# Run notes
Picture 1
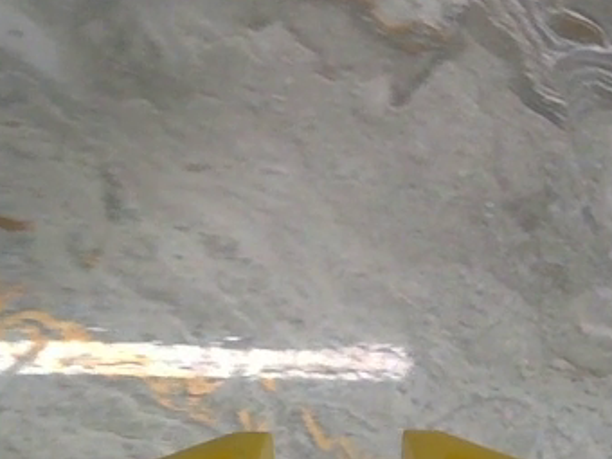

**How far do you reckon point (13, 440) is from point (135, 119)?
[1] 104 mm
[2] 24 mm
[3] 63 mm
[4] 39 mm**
3

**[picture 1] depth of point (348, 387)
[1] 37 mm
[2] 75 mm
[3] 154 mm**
3

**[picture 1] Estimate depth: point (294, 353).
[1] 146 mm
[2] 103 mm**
1

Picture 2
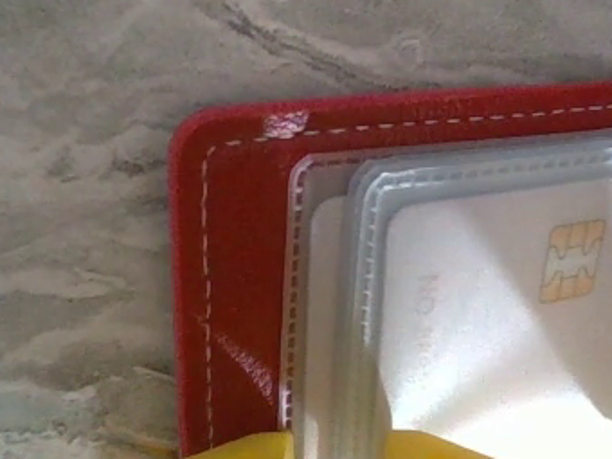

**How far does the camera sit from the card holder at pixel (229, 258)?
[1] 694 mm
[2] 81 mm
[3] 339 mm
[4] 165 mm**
2

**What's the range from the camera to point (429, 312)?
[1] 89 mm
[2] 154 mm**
1

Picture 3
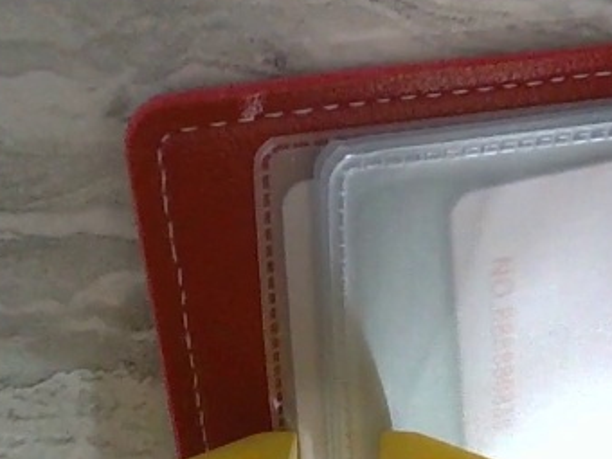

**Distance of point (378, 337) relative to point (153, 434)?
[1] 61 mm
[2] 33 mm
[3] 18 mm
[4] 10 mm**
2

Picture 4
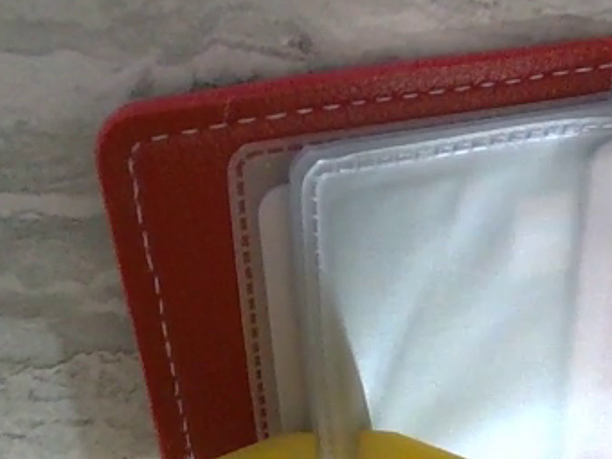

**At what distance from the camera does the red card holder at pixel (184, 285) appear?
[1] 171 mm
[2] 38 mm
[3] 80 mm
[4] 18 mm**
3

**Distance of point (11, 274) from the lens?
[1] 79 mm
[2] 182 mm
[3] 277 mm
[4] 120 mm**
1

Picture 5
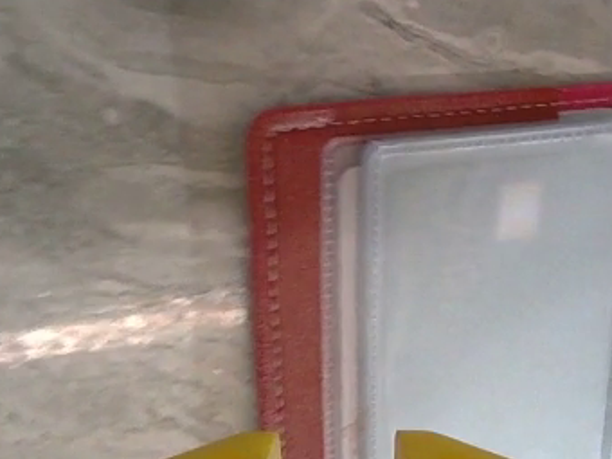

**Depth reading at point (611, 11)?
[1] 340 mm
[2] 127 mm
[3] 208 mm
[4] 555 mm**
2

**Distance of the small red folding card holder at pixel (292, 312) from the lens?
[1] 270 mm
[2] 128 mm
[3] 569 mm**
2

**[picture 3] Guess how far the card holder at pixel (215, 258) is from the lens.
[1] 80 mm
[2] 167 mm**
1

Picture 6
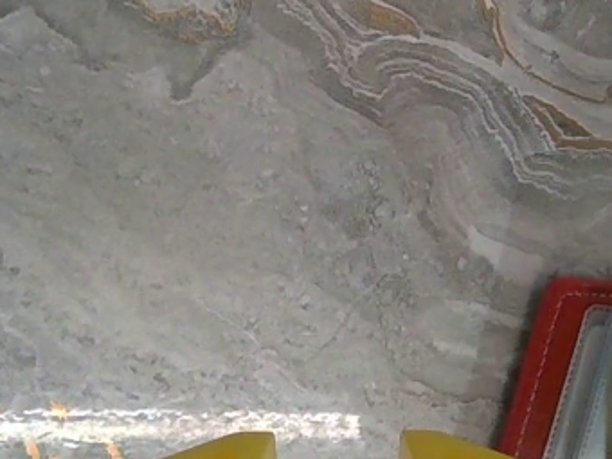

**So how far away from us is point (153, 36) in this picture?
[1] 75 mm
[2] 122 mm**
2

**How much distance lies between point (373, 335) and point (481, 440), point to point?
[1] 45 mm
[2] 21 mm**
1

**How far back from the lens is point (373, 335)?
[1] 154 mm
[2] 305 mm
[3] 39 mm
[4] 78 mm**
1

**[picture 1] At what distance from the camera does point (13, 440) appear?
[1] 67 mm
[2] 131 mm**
2

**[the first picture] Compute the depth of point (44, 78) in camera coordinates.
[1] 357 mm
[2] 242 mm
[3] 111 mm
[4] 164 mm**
3

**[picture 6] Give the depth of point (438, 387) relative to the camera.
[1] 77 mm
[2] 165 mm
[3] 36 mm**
2

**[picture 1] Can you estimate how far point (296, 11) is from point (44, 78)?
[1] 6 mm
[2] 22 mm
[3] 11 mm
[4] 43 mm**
4

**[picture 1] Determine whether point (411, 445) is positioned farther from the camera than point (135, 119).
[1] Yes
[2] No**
2

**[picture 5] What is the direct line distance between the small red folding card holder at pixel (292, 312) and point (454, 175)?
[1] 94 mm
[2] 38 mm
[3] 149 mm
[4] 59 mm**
2

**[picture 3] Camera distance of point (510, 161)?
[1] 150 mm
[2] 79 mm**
2

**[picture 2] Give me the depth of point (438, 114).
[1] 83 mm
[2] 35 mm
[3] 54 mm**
1

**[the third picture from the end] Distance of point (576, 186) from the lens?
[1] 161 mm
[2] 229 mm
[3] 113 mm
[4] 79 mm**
4

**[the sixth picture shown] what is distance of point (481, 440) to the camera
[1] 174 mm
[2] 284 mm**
1

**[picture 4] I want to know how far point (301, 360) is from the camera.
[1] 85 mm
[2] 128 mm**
1

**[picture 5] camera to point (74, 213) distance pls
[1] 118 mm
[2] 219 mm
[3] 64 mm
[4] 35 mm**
1

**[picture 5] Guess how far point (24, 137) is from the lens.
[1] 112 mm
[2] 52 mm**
1

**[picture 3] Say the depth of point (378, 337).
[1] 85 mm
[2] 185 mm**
1

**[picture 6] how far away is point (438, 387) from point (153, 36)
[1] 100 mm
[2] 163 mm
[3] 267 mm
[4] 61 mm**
1

